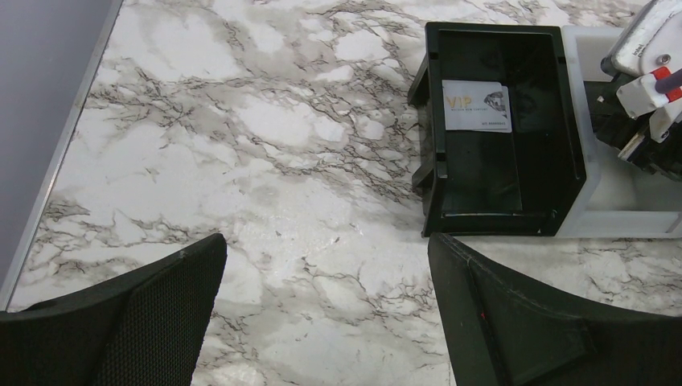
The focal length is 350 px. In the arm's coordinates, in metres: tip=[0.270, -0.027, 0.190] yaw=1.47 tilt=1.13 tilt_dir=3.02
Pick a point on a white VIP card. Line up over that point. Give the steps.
White VIP card: at (477, 100)
Where the gripper would land: (326, 267)
Offset right in the picture ~ 0.156 m
Offset up in the picture ~ 0.170 m
Picture right, in the arm's axes = (cos(yaw), sin(yaw)) = (cos(1.47), sin(1.47)) = (0.101, 0.995)
Picture up, in the arm's axes = (-sin(yaw), cos(yaw)) = (-0.995, 0.101)
Move = offset right * picture right + offset up * picture up = 0.156 * (0.101, 0.995) + 0.170 * (-0.995, 0.101) = (-0.153, 0.172) m
Goal = tip + move = (0.270, -0.027) + (-0.153, 0.172) = (0.117, 0.145) m
Distance to move = sqrt((-0.153)**2 + 0.172**2) = 0.230 m
Lined up before the move (within 0.02 m)? 0.230 >= 0.02, so no
